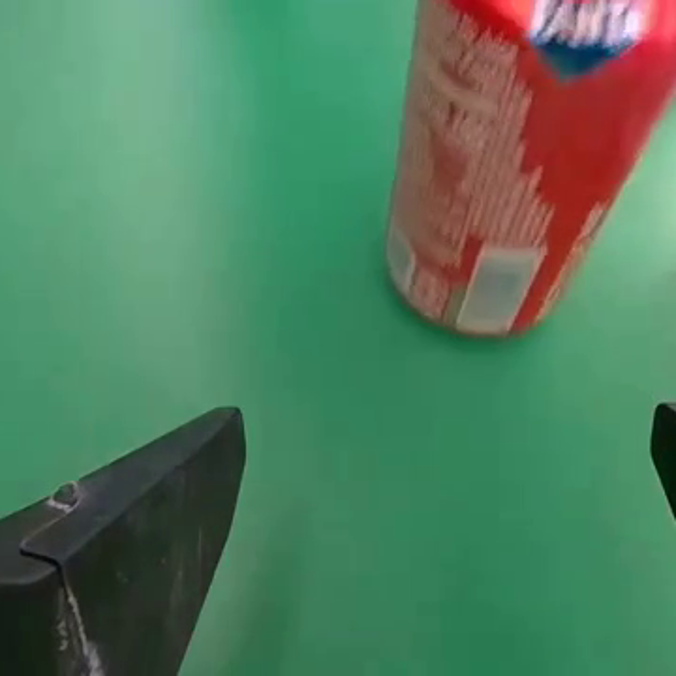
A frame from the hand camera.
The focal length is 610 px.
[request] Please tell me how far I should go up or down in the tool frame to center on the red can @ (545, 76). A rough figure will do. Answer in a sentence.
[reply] The up/down offset of the red can @ (545, 76) from the tool axis, in the end effector's frame, is 6cm up.
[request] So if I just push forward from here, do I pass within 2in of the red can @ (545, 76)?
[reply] Nope
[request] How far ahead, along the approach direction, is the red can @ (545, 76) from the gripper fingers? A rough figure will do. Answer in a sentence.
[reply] Along the gripper's pointing direction, the red can @ (545, 76) lies ahead of the fingertips by 4cm.
